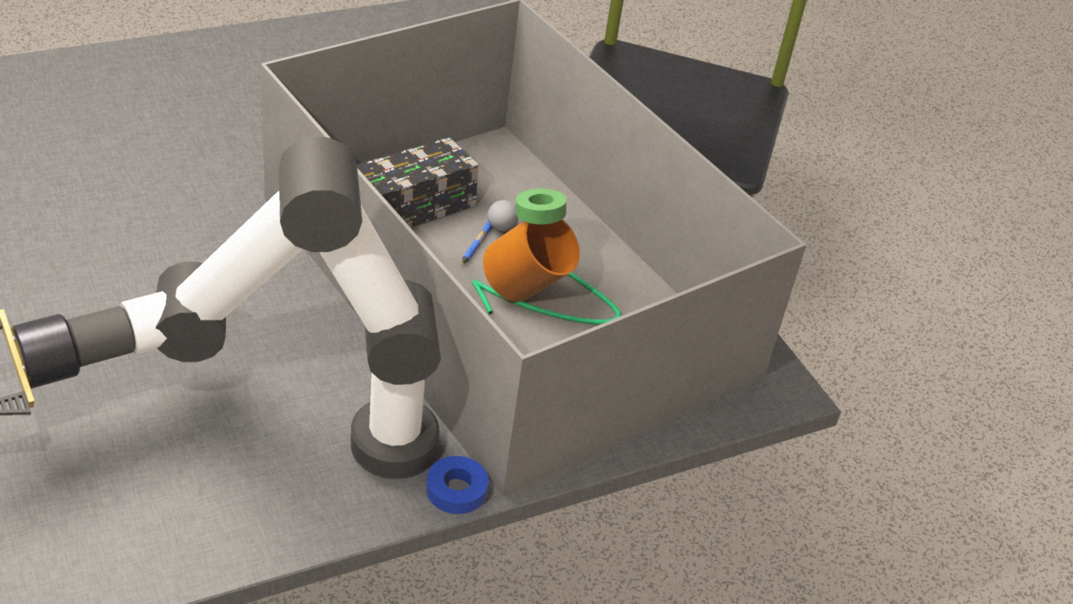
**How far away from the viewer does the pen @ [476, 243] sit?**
1.85 meters

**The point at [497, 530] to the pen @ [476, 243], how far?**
0.90 meters

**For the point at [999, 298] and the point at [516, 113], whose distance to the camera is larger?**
The point at [999, 298]

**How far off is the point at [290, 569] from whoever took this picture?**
1.45 meters

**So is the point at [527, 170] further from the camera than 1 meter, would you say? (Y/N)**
Y

